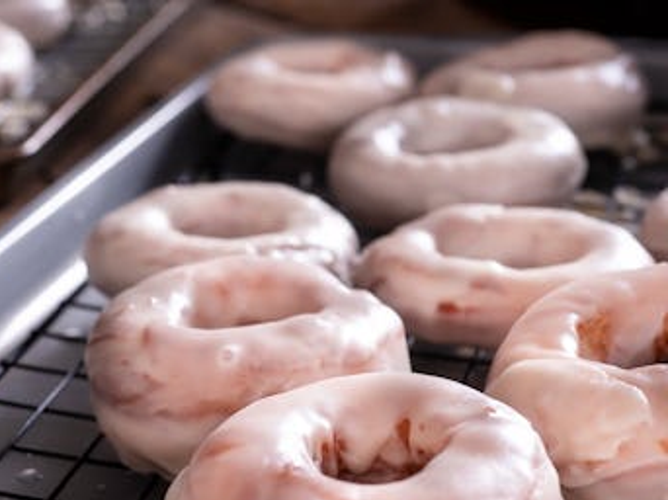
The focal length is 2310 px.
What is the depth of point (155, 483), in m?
0.652
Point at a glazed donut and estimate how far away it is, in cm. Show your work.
Location: (223, 350)
Edges: (90, 389), (379, 303)
Span in the image = √((379 - 90)² + (389 - 303)²) = 302 px
True span ≈ 8.4 cm
Depth = focal length · true span / span in the image = 2310 · 8.4 / 302 = 64.3 cm
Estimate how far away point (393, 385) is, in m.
0.603
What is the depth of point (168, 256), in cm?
72.1
